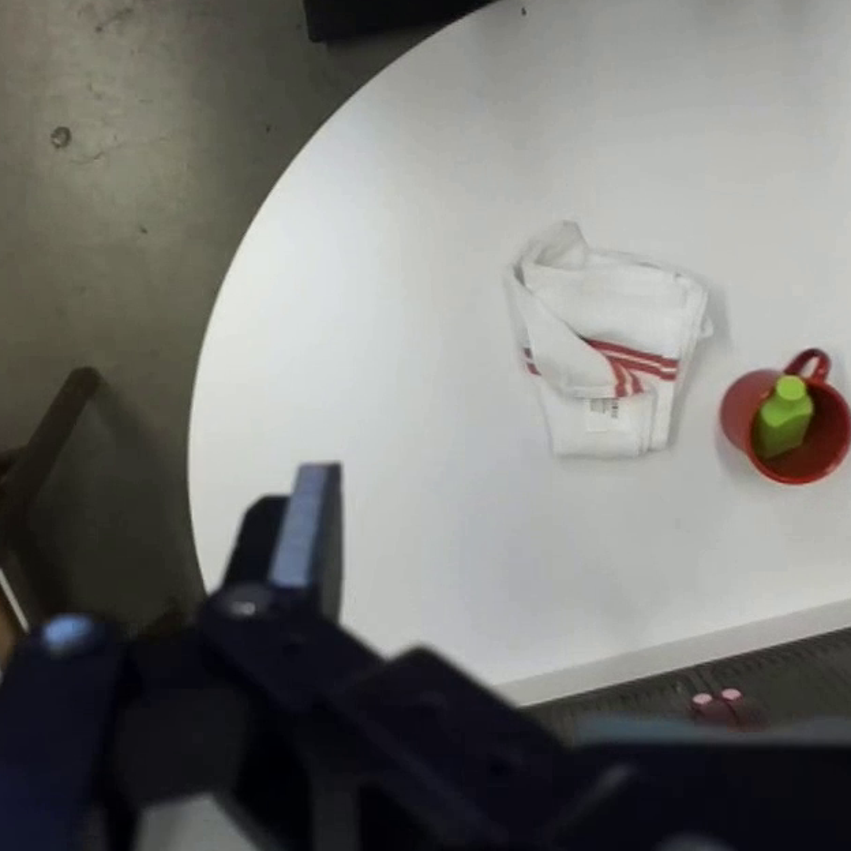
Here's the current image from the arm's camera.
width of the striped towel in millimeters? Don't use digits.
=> one hundred fifty-nine millimetres
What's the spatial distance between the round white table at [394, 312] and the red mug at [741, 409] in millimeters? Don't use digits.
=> three hundred thirteen millimetres
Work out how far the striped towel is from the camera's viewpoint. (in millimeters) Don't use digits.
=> eight hundred forty-four millimetres
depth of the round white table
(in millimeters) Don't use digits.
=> eight hundred seventy-nine millimetres
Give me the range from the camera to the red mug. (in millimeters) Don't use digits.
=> eight hundred sixty-seven millimetres
